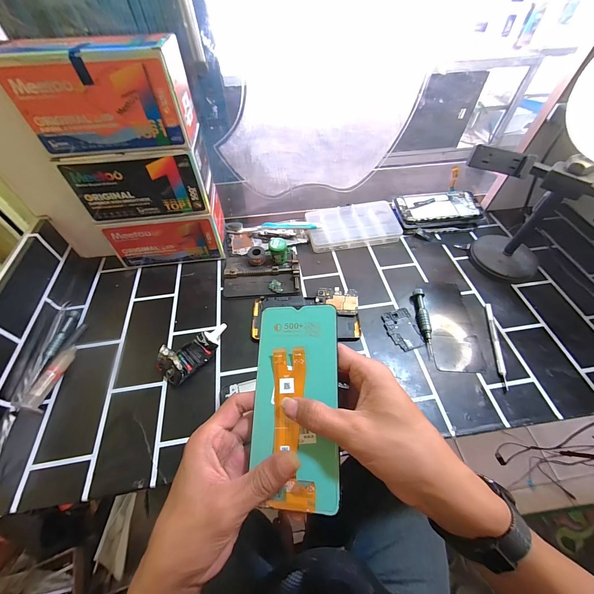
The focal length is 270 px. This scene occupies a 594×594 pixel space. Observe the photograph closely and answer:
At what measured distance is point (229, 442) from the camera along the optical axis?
0.226 metres

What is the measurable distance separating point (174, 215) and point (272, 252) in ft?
0.531

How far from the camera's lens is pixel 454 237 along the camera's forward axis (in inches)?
20.99

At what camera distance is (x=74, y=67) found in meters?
0.281

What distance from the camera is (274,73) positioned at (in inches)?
15.52

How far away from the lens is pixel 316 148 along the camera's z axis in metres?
0.474

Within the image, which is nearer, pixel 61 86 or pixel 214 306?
pixel 61 86

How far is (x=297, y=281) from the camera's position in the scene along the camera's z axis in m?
0.453

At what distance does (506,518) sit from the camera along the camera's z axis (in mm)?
173

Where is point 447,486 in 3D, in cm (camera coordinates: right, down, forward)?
(9.2, 11.6, 16.8)

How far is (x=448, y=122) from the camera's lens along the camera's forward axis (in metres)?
0.476

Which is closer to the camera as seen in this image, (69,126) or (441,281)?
(69,126)

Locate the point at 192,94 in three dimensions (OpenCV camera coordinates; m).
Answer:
(-0.151, -0.294, 0.398)

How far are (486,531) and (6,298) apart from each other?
1.799 feet

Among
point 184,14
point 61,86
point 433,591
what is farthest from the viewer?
point 433,591

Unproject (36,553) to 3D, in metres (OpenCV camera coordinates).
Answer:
(-0.703, 0.691, 0.741)

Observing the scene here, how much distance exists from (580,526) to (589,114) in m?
1.262

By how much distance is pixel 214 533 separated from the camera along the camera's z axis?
17.6 cm

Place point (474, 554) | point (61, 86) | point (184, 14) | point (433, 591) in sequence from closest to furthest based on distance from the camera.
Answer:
1. point (474, 554)
2. point (61, 86)
3. point (184, 14)
4. point (433, 591)

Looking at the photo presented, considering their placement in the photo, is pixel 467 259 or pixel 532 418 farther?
pixel 467 259

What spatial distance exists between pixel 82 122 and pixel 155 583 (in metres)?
0.439

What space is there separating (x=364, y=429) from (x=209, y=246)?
0.393 metres

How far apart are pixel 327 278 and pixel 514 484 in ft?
3.641
